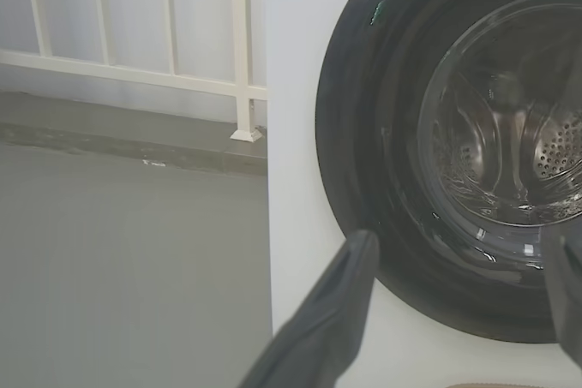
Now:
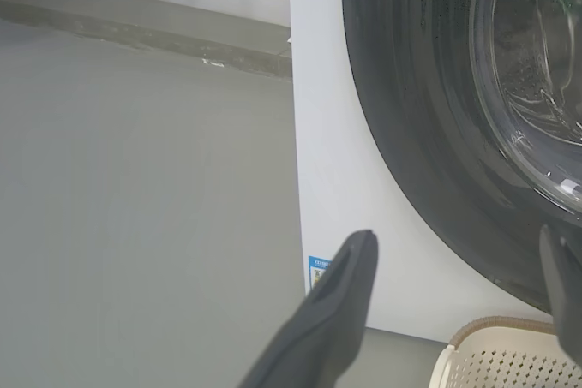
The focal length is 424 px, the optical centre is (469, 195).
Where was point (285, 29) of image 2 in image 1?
[229, 125]
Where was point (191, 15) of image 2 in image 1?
[129, 118]
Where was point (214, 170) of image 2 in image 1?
[165, 273]
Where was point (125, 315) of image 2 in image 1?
out of view
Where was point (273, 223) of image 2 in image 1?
[231, 321]
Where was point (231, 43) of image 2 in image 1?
[172, 143]
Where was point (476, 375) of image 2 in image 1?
out of view
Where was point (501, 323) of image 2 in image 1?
out of view
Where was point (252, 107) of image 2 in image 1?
[198, 205]
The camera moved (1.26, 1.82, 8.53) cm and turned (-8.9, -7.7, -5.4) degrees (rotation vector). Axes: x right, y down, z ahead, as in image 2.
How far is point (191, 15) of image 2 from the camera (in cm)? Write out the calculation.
In image 1: (129, 118)
Lens distortion: too large to triangulate
Estimated depth ≈ 134.3 cm
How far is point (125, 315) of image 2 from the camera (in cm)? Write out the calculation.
In image 1: out of view, so can't triangulate
Estimated depth ≈ 55.1 cm
